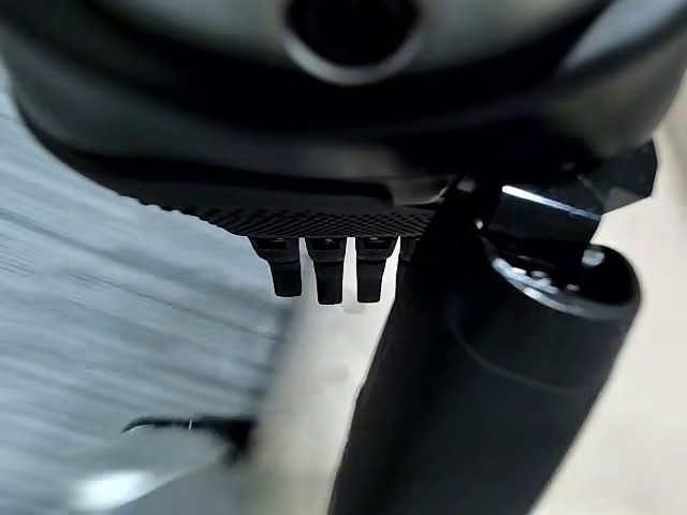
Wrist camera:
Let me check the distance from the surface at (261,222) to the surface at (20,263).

Around 745 millimetres.

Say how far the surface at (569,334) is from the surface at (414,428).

Around 42 millimetres.

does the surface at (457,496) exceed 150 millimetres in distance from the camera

No.

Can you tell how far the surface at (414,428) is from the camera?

Around 81 millimetres.

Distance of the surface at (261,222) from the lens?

Around 85 millimetres.

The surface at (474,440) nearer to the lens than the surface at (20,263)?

Yes.

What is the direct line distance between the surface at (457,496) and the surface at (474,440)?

Around 20 millimetres.

